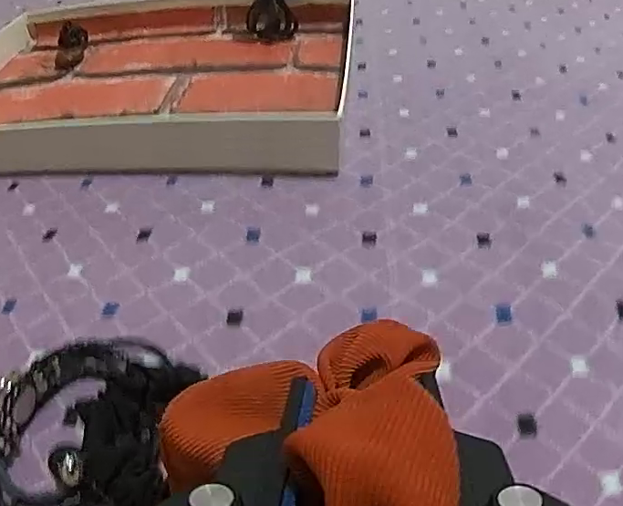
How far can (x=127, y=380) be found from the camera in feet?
0.557

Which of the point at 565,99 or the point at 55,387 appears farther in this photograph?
the point at 565,99

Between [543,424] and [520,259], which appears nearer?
[543,424]

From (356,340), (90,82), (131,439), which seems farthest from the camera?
(90,82)

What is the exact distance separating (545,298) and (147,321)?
0.162 meters

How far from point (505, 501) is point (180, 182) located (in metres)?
0.259

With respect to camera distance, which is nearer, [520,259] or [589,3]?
[520,259]

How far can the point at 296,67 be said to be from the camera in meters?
0.407

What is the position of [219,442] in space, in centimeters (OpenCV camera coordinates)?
(-1.9, 3.7, 10.6)

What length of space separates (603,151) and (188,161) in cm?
24.3

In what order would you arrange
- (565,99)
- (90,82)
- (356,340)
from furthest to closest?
(90,82) > (565,99) > (356,340)

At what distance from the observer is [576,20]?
48.8 centimetres

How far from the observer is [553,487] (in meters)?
0.154

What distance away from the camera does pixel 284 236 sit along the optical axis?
259mm

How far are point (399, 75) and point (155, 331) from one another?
0.877 feet

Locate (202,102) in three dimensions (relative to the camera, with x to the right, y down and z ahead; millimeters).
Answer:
(-75, -101, 369)

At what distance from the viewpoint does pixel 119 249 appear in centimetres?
25.5

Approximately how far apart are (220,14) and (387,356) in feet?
1.438

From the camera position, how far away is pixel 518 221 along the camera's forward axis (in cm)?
25.8

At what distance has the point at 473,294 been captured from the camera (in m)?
0.223

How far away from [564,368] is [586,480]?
1.84 inches

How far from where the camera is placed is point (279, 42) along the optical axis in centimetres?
44.6

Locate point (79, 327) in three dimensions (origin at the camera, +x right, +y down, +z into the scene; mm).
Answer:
(-96, 30, 218)
